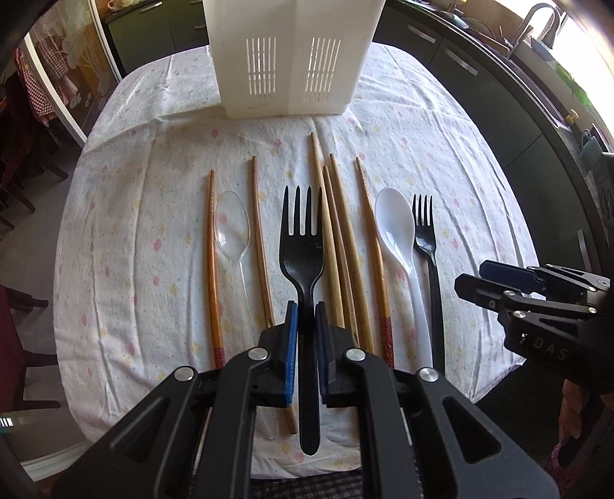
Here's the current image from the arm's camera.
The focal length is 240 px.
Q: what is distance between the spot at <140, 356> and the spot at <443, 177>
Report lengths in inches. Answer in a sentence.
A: As the crow flies, the spot at <140, 356> to the spot at <443, 177> is 13.3 in.
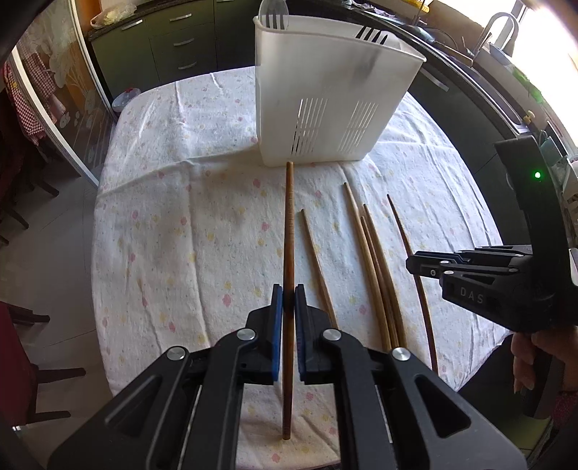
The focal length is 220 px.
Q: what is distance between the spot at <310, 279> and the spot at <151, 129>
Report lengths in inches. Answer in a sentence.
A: As the crow flies, the spot at <310, 279> to the spot at <151, 129> is 12.0 in.
